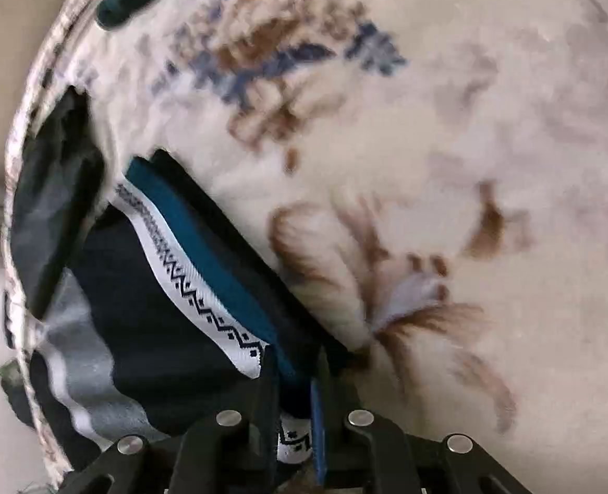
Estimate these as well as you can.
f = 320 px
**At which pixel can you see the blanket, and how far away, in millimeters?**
x=505, y=178, 128 mm

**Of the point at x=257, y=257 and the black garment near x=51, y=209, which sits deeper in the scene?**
The black garment near x=51, y=209

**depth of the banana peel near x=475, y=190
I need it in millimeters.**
I'd need a view that shows the banana peel, and this one doesn't.

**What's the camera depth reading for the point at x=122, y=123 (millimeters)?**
~312 mm

